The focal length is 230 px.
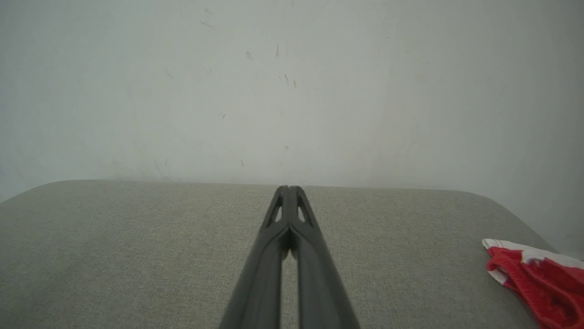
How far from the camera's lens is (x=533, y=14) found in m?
0.370

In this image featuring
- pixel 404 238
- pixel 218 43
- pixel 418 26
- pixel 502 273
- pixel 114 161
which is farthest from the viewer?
pixel 114 161

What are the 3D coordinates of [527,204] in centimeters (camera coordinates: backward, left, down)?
(-53.3, -59.2, 10.1)

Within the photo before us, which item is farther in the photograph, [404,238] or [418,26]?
[418,26]

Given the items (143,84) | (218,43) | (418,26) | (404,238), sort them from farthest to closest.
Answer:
(143,84), (218,43), (418,26), (404,238)

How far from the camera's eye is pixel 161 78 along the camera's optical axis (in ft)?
1.712

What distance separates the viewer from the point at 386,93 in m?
0.471

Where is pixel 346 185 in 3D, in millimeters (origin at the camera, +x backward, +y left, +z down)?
(-592, -148, 58)

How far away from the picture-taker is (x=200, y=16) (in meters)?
0.450

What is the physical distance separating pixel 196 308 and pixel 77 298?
14.4 cm

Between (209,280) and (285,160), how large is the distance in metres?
0.363

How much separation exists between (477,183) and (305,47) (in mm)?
516

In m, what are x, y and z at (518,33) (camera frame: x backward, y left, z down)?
(-0.387, -0.423, -0.240)

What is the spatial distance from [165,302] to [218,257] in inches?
2.83

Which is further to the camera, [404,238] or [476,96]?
[476,96]

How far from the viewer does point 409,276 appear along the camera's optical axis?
26.2cm

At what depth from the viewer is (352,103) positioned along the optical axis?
0.490 metres

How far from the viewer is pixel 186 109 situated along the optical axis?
55.3 centimetres

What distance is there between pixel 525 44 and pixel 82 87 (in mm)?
994

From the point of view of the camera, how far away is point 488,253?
0.291 m

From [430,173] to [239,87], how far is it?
1.635 feet

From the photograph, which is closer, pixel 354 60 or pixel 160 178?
pixel 354 60

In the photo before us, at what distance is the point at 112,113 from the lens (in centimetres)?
58.8
